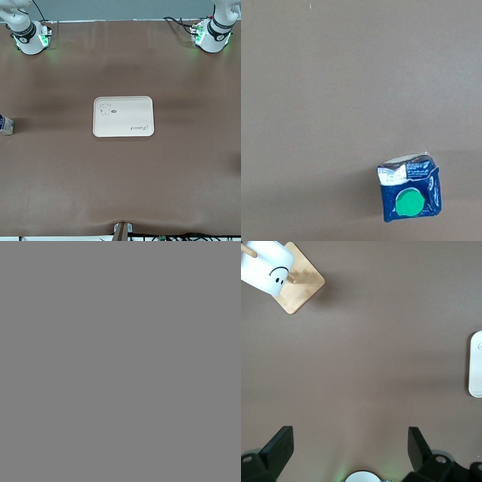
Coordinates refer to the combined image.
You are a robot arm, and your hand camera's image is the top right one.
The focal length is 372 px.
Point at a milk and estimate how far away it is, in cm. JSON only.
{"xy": [410, 192], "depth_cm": 42.7}
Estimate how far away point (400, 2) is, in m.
0.593
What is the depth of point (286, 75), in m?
0.607
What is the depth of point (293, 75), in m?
0.607
